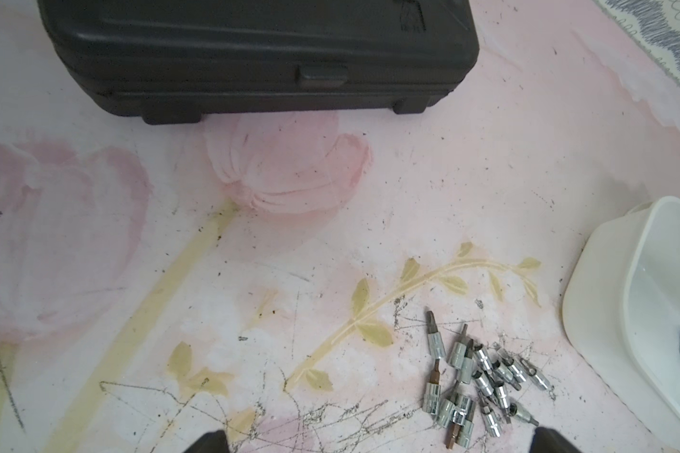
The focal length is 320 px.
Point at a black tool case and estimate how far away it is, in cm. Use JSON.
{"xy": [170, 54], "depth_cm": 14.3}
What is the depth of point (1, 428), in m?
0.150
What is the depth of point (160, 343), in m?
0.179
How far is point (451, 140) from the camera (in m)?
0.279
